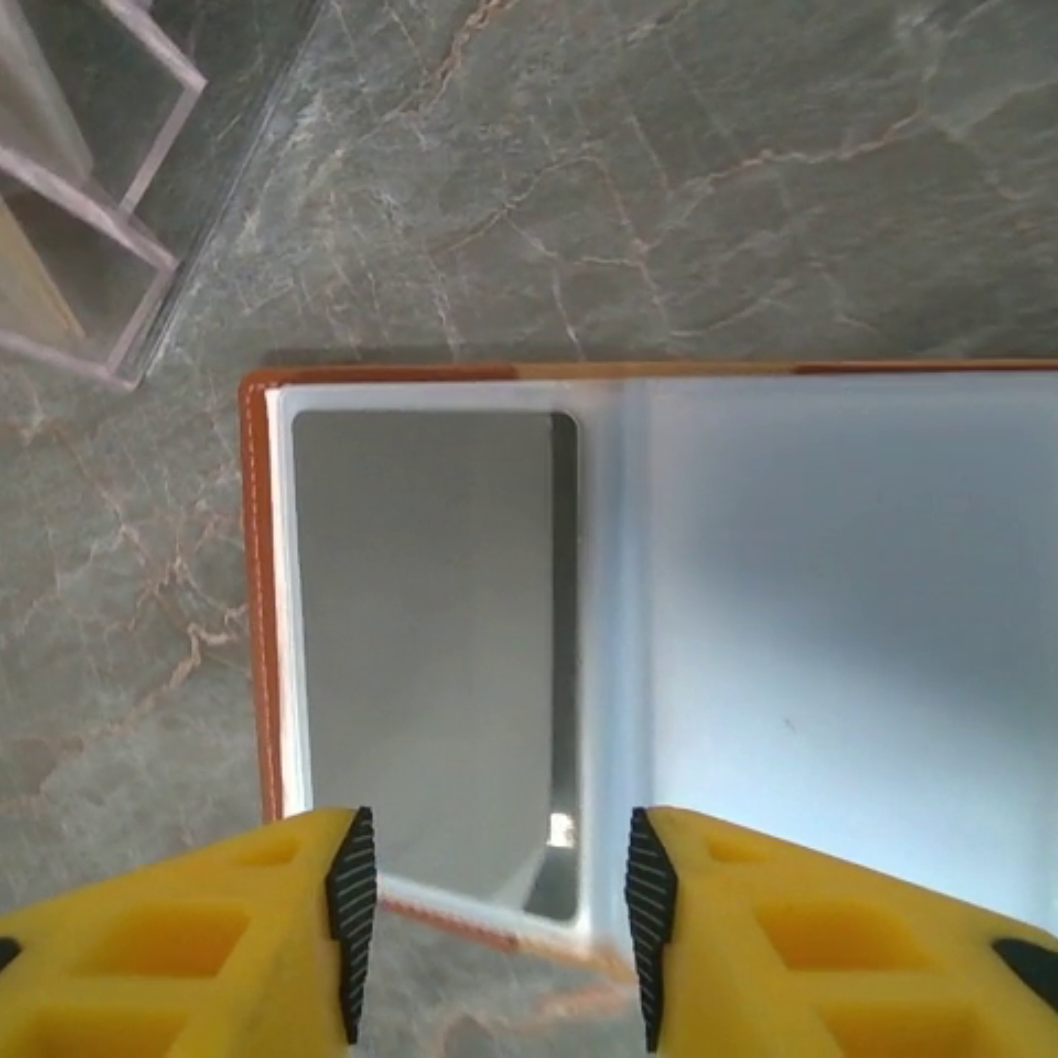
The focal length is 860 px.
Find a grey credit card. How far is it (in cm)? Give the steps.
Location: (424, 629)
Edges: (436, 413), (436, 889)
Span in pixels = 889 - 413 = 476 px
Real span ≈ 8.5 cm
Depth = focal length · real span / span in pixels = 860 · 8.5 / 476 = 15.4 cm
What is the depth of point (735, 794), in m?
0.124
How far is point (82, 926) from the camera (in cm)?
6.5
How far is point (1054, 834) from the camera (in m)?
0.107
